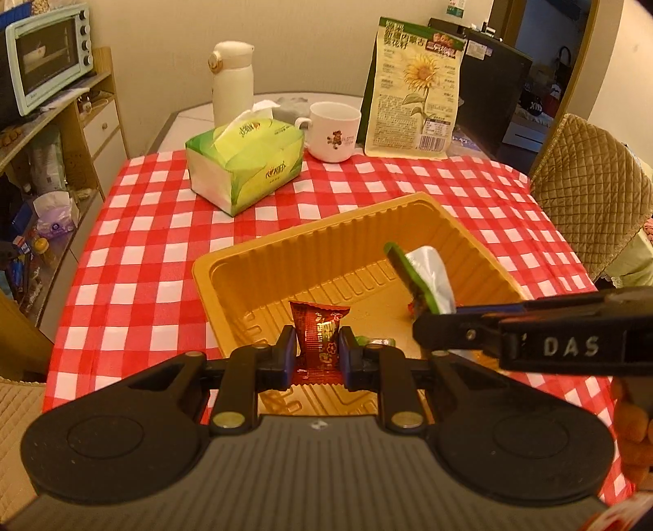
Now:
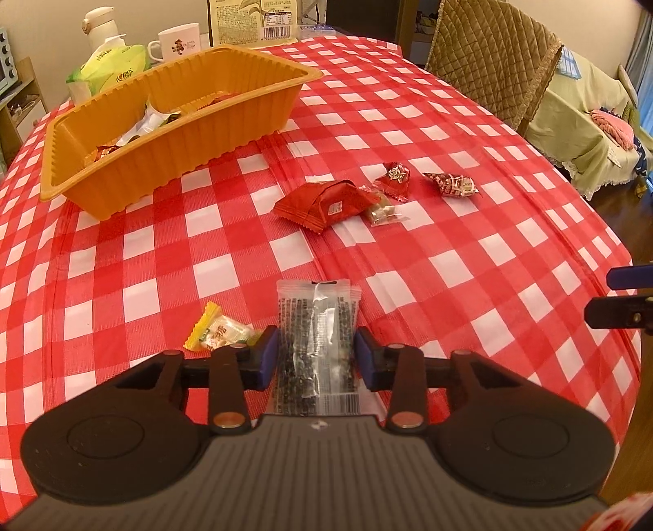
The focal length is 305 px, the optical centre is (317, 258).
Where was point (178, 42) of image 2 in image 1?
[336, 133]
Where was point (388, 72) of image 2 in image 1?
[539, 241]
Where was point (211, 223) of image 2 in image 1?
hidden
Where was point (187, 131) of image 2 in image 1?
hidden
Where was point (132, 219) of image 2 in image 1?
hidden
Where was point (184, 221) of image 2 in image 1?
hidden
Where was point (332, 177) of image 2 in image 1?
hidden
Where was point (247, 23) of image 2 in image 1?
[407, 125]
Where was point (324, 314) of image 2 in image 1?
out of view
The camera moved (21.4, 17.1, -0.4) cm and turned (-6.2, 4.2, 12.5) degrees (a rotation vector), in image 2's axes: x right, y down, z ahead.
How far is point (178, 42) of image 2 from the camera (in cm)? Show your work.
In image 1: (336, 133)
Lens distortion: too large to triangulate
Depth by eye ≈ 42.0 cm
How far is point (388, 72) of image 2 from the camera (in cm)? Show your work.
In image 1: (539, 241)
Lens distortion: too large to triangulate
Depth by eye ≈ 45.3 cm
